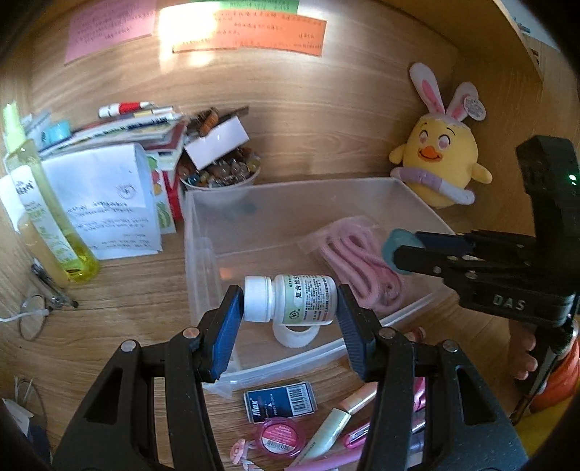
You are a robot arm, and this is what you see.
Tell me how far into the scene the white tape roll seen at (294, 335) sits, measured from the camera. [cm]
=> 15.0 centimeters.
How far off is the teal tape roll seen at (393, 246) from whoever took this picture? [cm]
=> 16.4 centimeters.
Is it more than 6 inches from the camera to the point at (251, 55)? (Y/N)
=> Y.
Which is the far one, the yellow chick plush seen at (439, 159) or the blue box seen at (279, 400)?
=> The yellow chick plush.
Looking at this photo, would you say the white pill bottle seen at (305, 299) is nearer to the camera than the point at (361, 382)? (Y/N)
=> Y.
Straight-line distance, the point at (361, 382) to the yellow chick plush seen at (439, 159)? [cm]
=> 34.5 centimeters.
